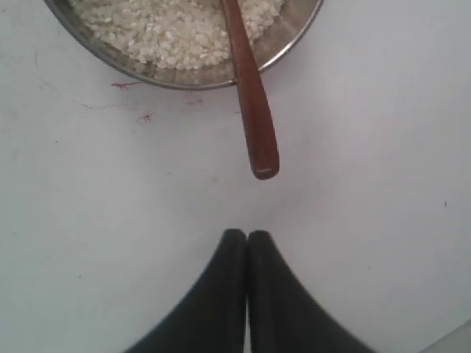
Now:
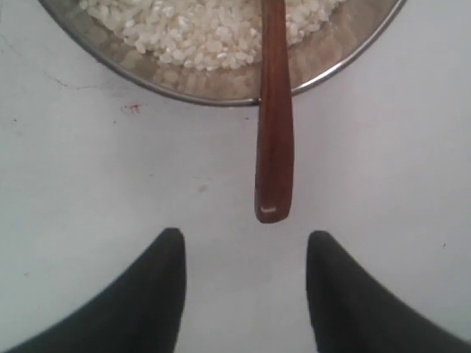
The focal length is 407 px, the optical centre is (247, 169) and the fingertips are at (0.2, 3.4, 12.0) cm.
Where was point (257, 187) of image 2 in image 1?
[249, 149]
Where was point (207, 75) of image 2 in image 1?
[195, 73]
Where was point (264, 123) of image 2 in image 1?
[242, 94]
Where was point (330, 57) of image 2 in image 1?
[285, 39]
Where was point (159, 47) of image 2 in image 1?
[155, 57]
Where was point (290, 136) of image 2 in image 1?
[265, 101]
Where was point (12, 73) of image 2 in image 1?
[50, 104]
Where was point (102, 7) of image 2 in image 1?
[110, 34]
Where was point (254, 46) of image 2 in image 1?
[226, 44]
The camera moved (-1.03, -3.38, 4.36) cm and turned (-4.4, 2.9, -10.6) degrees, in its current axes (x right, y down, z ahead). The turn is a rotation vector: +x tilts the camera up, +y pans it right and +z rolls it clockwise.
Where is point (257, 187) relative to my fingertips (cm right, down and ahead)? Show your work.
Match in image 1: (249, 149)
Lens distortion: small
With the camera's turn undone = (249, 149) rotated by (4.4, -2.9, 10.6) degrees = (235, 116)
Parallax in y = 116 - 187 = -71 px
Pixels from centre = 116 - 169 = -53 px
Depth = (focal length * move down - pixels from centre * move ahead) / parallax = (407 * (-3.38) - (-53) * 4.36) / (-71) = (-1375.66 - (-231.08)) / (-71) = -1144.58 / (-71) = 16.1 cm
Right of the camera = (x - centre x) * depth / focal length = (257 - 247) * 16.1 / 407 = 0.4 cm
Down from the camera = (y - centre y) * depth / focal length = (187 - 169) * 16.1 / 407 = 0.7 cm
Offset = (right, down, depth) - fingertips = (0.4, 0.7, 16.1) - (0.2, 3.4, 12.0) = (0.2, -2.7, 4.1) cm
Between the fingers? no
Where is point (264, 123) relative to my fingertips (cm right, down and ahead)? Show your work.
Match in image 1: (242, 94)
Lens distortion: small
With the camera's turn undone = (242, 94) rotated by (4.4, -2.9, 10.6) degrees = (238, 60)
Parallax in y = 60 - 123 = -63 px
Pixels from centre = 60 - 169 = -109 px
Depth = (focal length * move down - pixels from centre * move ahead) / parallax = (407 * (-3.38) - (-109) * 4.36) / (-63) = (-1375.66 - (-475.24)) / (-63) = -900.42 / (-63) = 14.3 cm
Right of the camera = (x - centre x) * depth / focal length = (264 - 247) * 14.3 / 407 = 0.6 cm
Down from the camera = (y - centre y) * depth / focal length = (123 - 169) * 14.3 / 407 = -1.6 cm
Offset = (right, down, depth) - fingertips = (0.6, -1.6, 14.3) - (0.2, 3.4, 12.0) = (0.4, -5.0, 2.3) cm
Between the fingers? no
